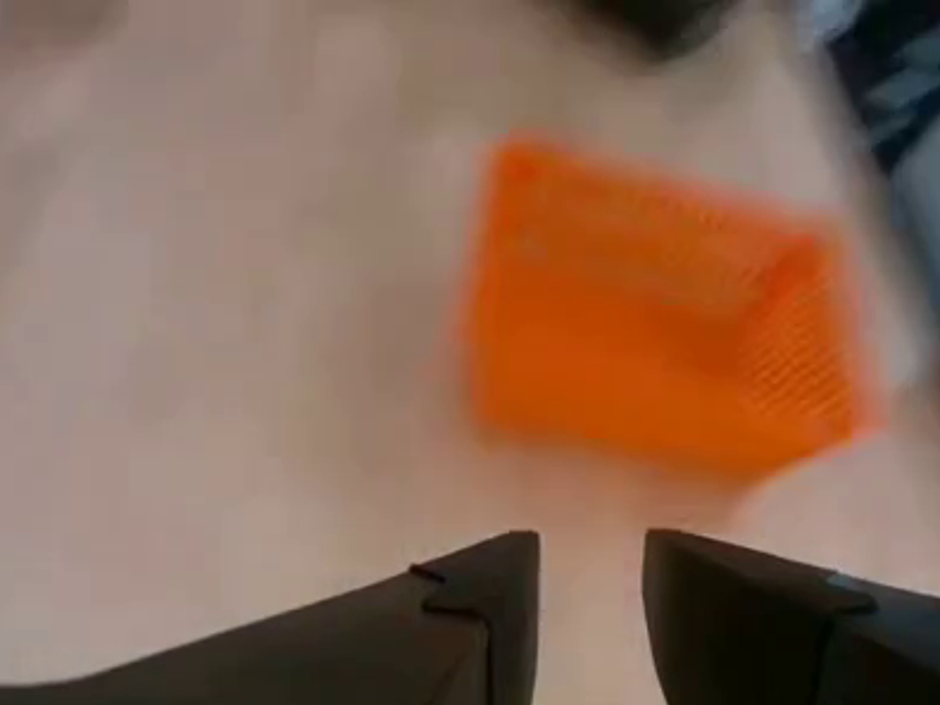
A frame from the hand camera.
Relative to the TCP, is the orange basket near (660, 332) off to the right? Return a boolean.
True
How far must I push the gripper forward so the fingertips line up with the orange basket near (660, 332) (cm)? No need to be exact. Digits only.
24
